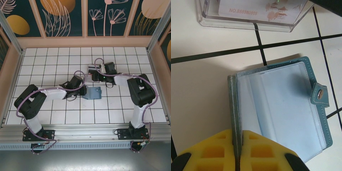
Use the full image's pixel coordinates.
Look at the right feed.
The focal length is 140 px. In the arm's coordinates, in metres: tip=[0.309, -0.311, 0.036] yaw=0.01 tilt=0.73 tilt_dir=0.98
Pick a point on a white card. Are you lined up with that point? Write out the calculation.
White card: at (258, 12)
Spot straight below the gripper: (223, 130)
Error right in the image ≈ 0.021 m
Error up in the image ≈ 0.099 m
Image right, in the arm's axes = (cos(yaw), sin(yaw)) = (cos(0.01), sin(0.01)) = (1.000, 0.010)
Image up, in the arm's axes = (-sin(yaw), cos(yaw)) = (-0.010, 1.000)
Move = error right × image right + error up × image up = 0.021 × (1.000, 0.010) + 0.099 × (-0.010, 1.000) = (0.020, 0.099) m
Target = tip + move = (0.309, -0.311) + (0.020, 0.099) = (0.329, -0.212) m
Length of the move = √(0.020² + 0.099²) = 0.101 m
Lined up (within 0.02 m)? 0.101 ≥ 0.02, so no
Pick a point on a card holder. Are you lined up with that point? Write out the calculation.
Card holder: at (290, 107)
Spot straight below the gripper: (223, 130)
Error right in the image ≈ 0.070 m
Error up in the image ≈ 0.019 m
Image right, in the arm's axes = (cos(yaw), sin(yaw)) = (cos(0.01), sin(0.01)) = (1.000, 0.010)
Image up, in the arm's axes = (-sin(yaw), cos(yaw)) = (-0.010, 1.000)
Move = error right × image right + error up × image up = 0.070 × (1.000, 0.010) + 0.019 × (-0.010, 1.000) = (0.070, 0.020) m
Target = tip + move = (0.309, -0.311) + (0.070, 0.020) = (0.379, -0.291) m
Length of the move = √(0.070² + 0.020²) = 0.073 m
Lined up (within 0.02 m)? 0.073 ≥ 0.02, so no
